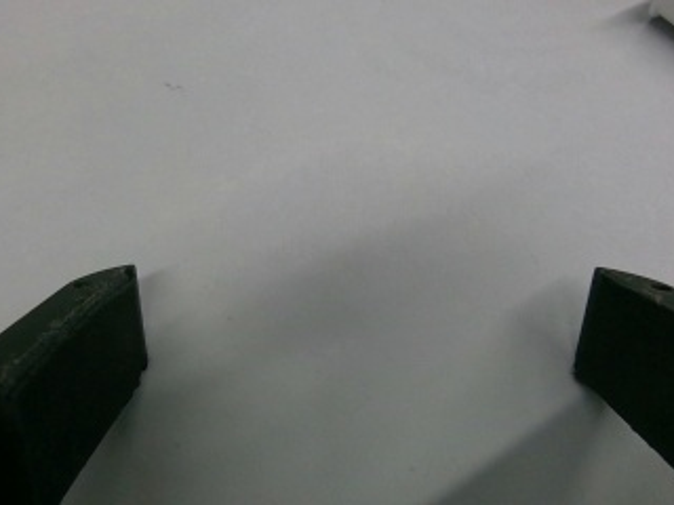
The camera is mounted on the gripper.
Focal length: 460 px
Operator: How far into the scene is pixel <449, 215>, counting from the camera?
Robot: 11.7 cm
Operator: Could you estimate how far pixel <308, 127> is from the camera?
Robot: 12.8 cm
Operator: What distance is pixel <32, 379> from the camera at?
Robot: 5.8 cm
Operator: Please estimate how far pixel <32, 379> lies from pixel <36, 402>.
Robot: 0.4 cm
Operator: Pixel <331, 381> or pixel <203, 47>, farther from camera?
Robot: pixel <203, 47>
